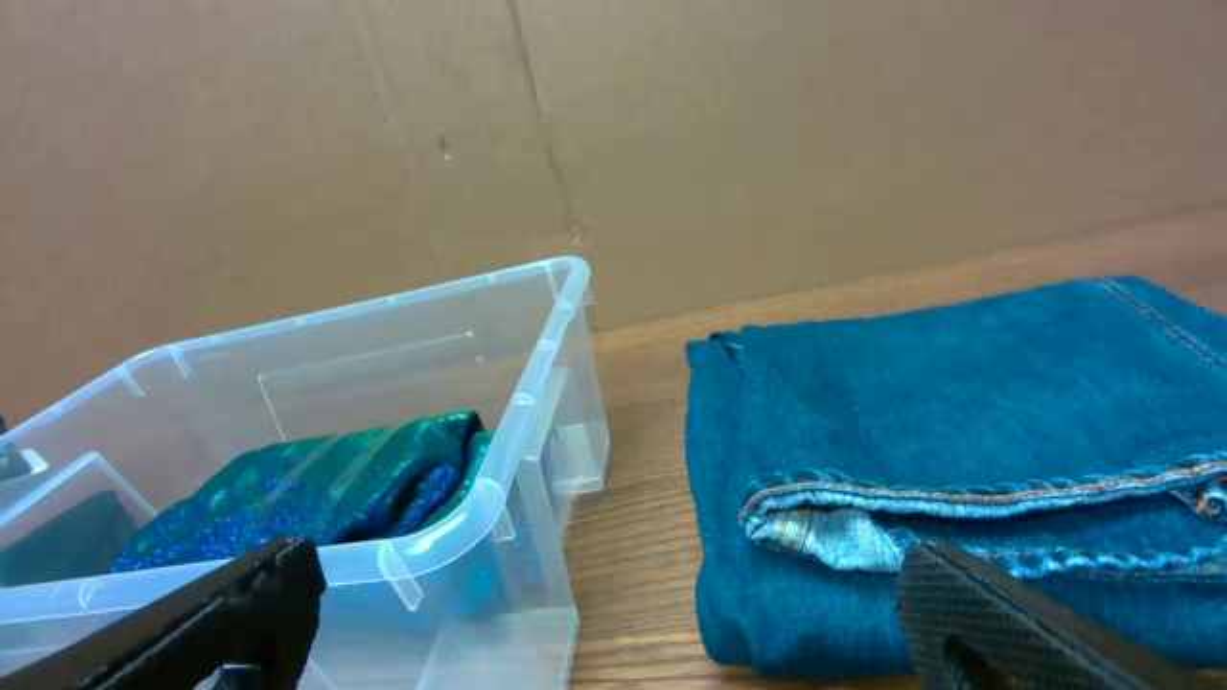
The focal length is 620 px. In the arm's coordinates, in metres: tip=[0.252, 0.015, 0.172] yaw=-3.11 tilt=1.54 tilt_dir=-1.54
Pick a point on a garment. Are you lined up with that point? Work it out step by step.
Garment: pixel (999, 424)
Going straight down, the gripper lands: below the picture
Gap right in the picture ≈ 0.160 m
Gap up in the picture ≈ 0.182 m
Picture right, in the arm's axes = (cos(yaw), sin(yaw)) = (cos(-3.11), sin(-3.11)) = (-1.000, -0.032)
Picture up, in the arm's axes = (-sin(yaw), cos(yaw)) = (0.032, -1.000)
Move = gap right × picture right + gap up × picture up = 0.160 × (-1.000, -0.032) + 0.182 × (0.032, -1.000) = (-0.154, -0.187) m
Target = tip + move = (0.252, 0.015) + (-0.154, -0.187) = (0.098, -0.172) m
Distance to move = √((-0.154)² + (-0.187)²) = 0.242 m
Lined up (within 0.02 m)? 0.242 ≥ 0.02, so no
